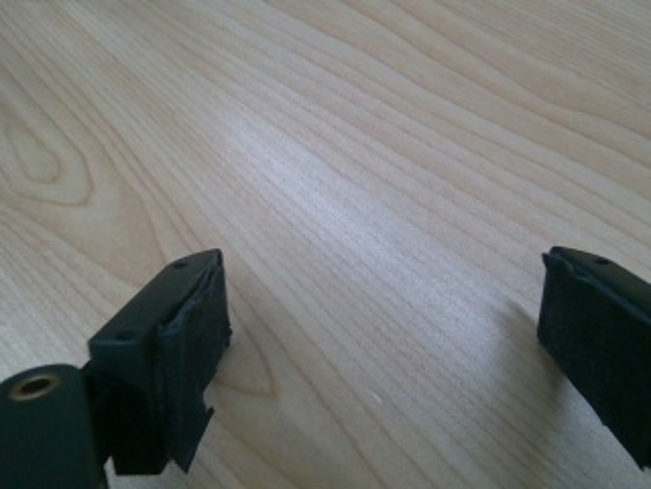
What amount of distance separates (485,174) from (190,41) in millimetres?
113

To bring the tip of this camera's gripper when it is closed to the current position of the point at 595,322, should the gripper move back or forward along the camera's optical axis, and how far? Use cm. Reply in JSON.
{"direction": "back", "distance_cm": 4.1}

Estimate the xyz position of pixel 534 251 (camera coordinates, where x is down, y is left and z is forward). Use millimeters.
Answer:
(2, -55, 113)

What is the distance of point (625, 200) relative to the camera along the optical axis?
4.70 inches

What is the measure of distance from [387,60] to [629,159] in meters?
0.083

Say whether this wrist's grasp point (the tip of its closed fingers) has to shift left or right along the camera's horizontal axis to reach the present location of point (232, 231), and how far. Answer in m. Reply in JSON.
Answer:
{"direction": "left", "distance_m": 0.039}

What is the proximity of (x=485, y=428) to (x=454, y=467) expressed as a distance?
0.41 inches

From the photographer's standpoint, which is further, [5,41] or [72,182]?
[5,41]

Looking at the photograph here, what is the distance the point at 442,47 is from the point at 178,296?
0.430 ft

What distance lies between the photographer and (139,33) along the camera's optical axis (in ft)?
0.535

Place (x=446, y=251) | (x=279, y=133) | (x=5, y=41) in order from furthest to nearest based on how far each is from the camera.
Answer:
(x=5, y=41) → (x=279, y=133) → (x=446, y=251)

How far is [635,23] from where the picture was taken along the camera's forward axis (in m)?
0.158

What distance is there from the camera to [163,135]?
0.138 m

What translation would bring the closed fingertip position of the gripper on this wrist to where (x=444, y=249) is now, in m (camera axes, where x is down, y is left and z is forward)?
(-0.005, -0.017, 0.002)

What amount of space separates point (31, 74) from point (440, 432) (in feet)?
0.555

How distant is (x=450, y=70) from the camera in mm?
148

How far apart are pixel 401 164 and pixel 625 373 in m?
0.081

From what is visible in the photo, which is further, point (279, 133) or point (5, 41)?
point (5, 41)

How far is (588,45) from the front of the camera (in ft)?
0.500

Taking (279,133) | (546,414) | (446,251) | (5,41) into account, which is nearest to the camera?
(546,414)

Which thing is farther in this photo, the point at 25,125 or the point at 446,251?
the point at 25,125

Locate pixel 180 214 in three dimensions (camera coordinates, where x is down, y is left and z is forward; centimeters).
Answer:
(-0.8, 3.9, 12.2)

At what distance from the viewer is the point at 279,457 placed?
0.300 ft

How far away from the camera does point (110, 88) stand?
149mm

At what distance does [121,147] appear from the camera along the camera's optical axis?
5.34 inches

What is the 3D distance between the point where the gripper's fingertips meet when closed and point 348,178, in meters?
0.030

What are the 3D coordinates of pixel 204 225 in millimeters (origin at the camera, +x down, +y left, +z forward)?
(-5, 32, 121)
